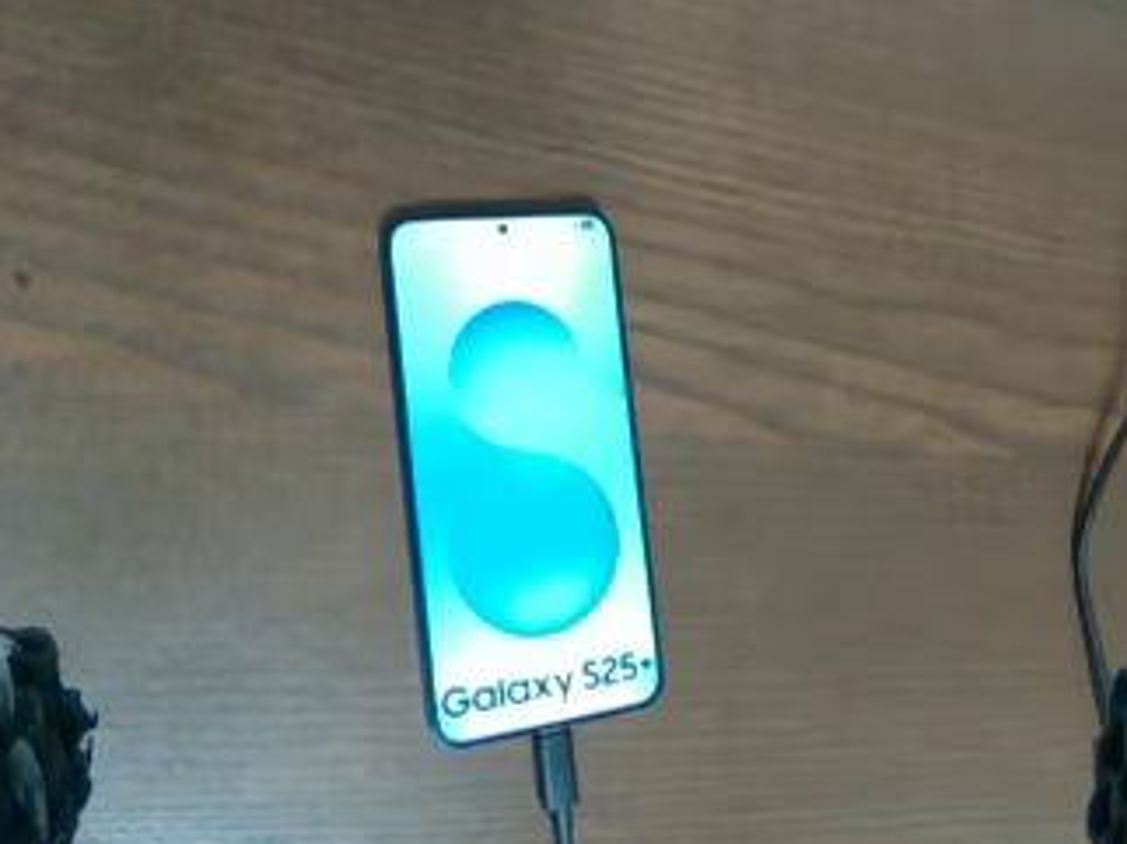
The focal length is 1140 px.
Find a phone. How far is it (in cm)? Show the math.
Pixel: (505, 323)
Opposite edges: (490, 203), (548, 722)
Span in the image = √((548 - 490)² + (722 - 203)²) = 522 px
True span ≈ 15.9 cm
Distance from the camera = focal length · true span / span in the image = 1140 · 15.9 / 522 = 34.7 cm
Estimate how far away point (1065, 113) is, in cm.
46.9
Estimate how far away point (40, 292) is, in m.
0.306
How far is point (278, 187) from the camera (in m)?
0.335
